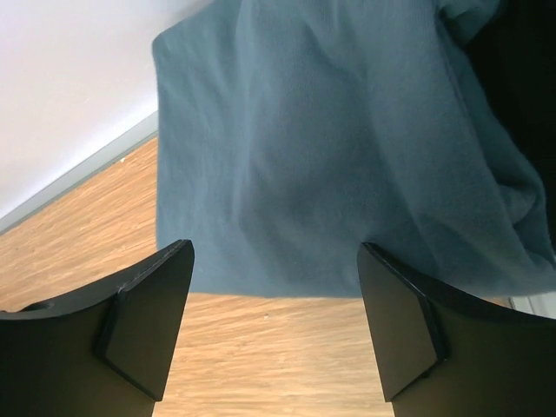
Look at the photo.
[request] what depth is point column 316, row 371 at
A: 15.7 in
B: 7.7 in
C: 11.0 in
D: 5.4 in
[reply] C
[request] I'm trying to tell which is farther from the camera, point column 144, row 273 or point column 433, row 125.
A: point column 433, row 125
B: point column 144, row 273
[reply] A
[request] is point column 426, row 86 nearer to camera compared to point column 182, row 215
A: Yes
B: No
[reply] A
